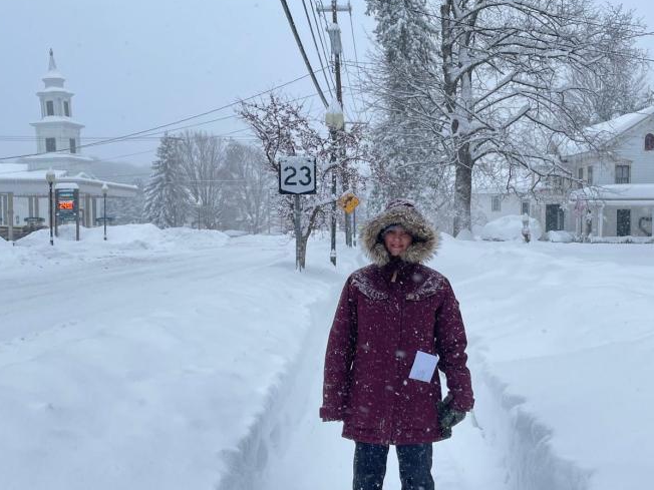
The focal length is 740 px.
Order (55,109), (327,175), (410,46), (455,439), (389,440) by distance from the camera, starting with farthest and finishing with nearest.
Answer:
(55,109), (410,46), (327,175), (455,439), (389,440)

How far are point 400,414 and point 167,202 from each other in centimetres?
7130

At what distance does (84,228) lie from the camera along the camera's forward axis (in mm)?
46296

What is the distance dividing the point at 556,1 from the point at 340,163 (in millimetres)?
12730

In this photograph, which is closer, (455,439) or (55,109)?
(455,439)

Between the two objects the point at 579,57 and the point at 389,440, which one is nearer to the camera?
the point at 389,440

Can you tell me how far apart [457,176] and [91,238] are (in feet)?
69.2

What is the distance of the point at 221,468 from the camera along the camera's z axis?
4247mm

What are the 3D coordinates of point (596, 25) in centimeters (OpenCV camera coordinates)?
(941, -767, 2572)

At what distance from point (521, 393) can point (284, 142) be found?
13.2 m

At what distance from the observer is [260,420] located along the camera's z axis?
5353 millimetres

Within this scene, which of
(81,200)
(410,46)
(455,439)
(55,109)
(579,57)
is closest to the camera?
(455,439)

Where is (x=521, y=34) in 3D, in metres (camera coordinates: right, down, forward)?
(7.16, -7.75, 27.28)

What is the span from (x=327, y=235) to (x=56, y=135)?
33963 millimetres

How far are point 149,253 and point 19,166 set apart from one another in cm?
2640

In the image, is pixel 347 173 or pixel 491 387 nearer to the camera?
pixel 491 387

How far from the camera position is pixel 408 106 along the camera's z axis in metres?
28.0

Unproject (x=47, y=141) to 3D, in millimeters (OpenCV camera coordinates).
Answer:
(-26501, -9771, 72981)

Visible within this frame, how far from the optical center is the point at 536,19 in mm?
26772

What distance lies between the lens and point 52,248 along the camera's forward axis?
30.5 m

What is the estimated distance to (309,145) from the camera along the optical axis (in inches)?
754

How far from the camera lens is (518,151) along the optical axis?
88.2ft

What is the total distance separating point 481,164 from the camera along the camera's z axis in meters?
29.6
